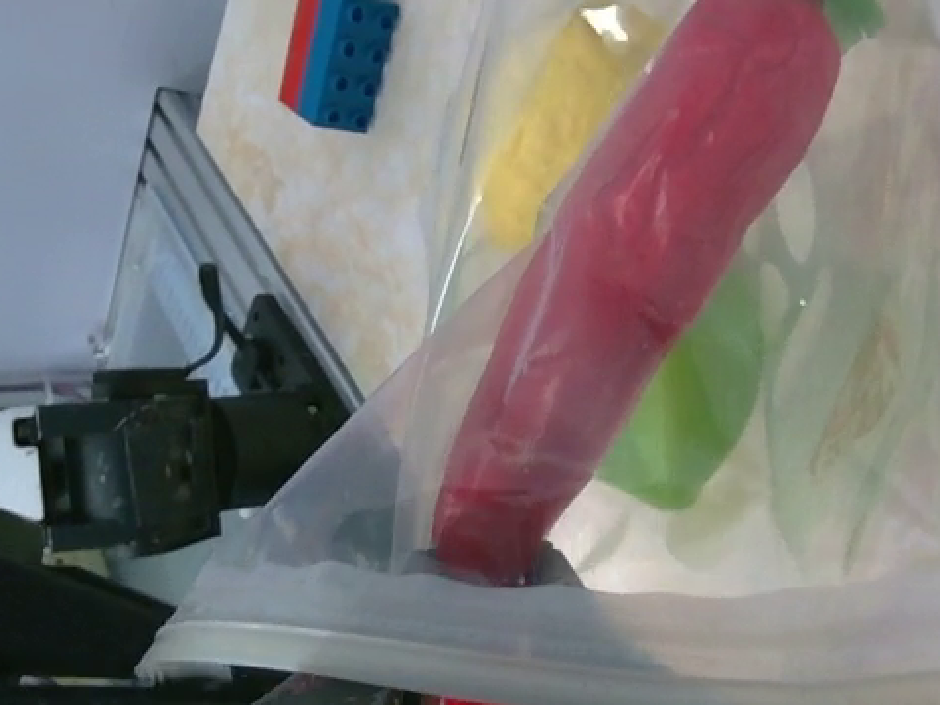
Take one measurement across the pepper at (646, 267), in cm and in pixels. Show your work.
Actual span ≈ 2.5 cm
Edges: (557, 208), (703, 305)
Apparent span = √((703 - 557)² + (305 - 208)²) = 175 px
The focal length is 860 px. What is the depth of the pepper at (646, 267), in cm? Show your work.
Distance = focal length · actual span / apparent span = 860 · 2.5 / 175 = 12.3 cm
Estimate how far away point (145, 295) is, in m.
0.67
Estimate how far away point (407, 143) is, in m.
0.41
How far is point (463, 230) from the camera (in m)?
0.39
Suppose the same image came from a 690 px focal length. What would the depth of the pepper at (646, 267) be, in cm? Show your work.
Distance = focal length · actual span / apparent span = 690 · 2.5 / 175 = 9.9 cm
